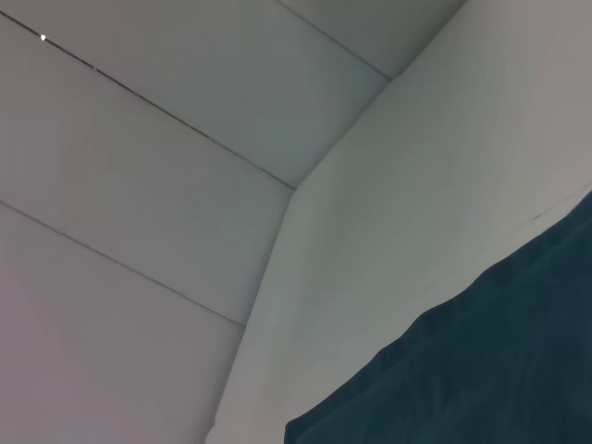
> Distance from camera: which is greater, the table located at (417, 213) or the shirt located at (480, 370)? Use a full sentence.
Between the table located at (417, 213) and the shirt located at (480, 370), the more distant from the lens is the table.
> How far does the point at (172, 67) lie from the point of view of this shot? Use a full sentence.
The camera is separated from the point at (172, 67) by 112.8 cm.
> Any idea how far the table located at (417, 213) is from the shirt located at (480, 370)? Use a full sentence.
A straight line from the table located at (417, 213) to the shirt located at (480, 370) would be 27.4 cm long.
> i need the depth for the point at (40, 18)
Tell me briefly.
The depth of the point at (40, 18) is 109.5 cm.
